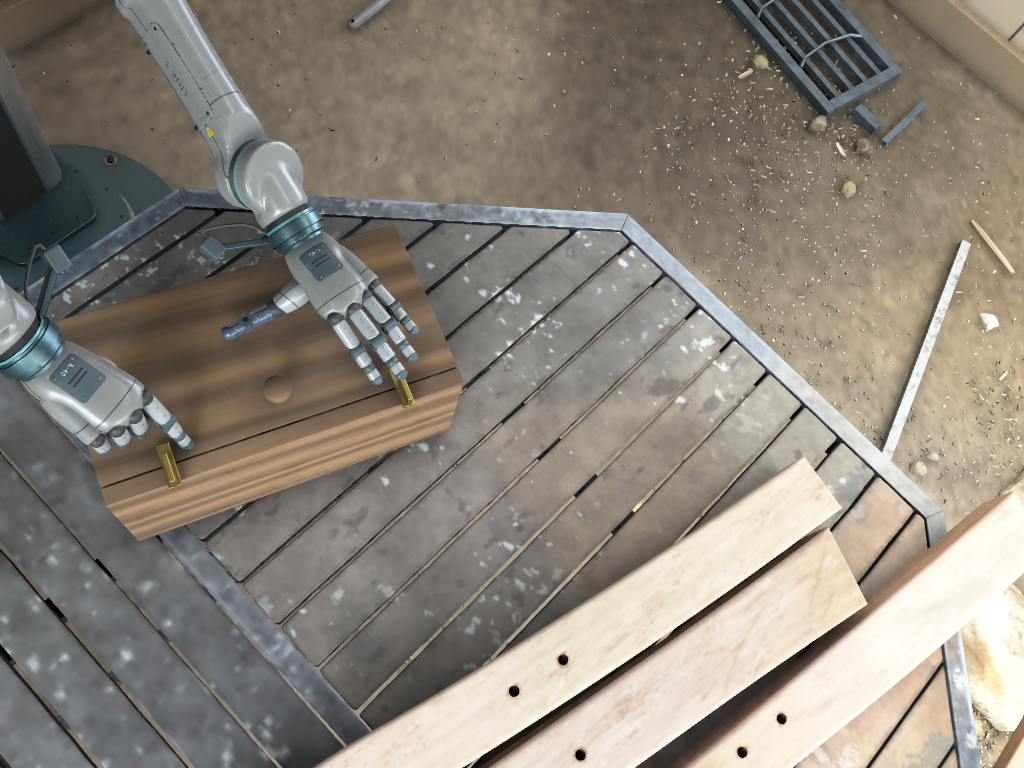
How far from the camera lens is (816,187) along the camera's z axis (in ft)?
8.048

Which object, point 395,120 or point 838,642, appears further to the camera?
point 395,120

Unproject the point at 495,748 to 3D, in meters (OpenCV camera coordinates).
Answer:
(-0.019, 0.428, 1.105)

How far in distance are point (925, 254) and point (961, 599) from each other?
1.472 m

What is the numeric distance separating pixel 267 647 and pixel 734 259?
1606mm

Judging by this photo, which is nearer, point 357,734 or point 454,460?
point 357,734

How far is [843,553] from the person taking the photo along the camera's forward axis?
1.269 meters

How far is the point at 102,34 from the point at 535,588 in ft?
6.036

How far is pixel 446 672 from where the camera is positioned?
1.127 meters

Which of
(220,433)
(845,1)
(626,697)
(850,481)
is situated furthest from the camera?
(845,1)

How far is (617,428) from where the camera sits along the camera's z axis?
1280 millimetres

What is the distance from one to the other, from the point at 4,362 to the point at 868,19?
258.5 cm

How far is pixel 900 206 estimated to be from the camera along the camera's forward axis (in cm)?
247.8

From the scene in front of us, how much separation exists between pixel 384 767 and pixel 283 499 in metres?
0.345

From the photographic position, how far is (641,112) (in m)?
2.448

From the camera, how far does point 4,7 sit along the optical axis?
2.099m

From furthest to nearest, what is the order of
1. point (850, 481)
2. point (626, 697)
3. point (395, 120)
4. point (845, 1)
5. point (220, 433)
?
point (845, 1), point (395, 120), point (850, 481), point (626, 697), point (220, 433)

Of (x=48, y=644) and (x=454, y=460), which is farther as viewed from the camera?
(x=454, y=460)

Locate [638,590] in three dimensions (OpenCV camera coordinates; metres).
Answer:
(0.151, 0.247, 1.126)

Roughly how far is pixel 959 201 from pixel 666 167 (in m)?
0.816

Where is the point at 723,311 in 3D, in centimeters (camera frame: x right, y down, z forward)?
(30.9, -10.6, 137.6)

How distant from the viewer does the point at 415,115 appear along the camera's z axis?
2325mm

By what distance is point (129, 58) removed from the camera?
7.371 ft
